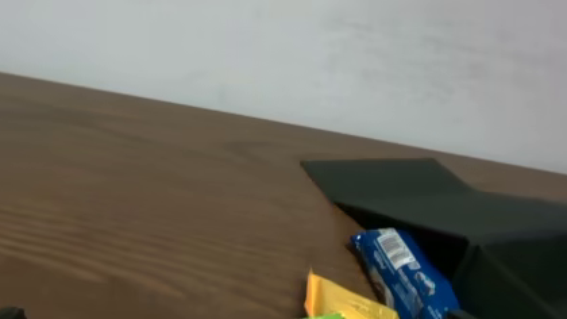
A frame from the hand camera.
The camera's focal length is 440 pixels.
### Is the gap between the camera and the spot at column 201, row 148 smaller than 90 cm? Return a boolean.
True

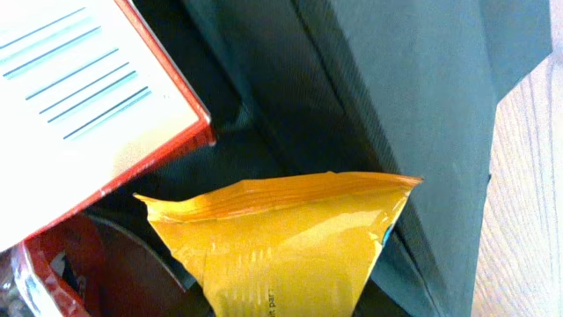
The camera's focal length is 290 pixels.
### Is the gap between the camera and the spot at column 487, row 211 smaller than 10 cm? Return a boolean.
False

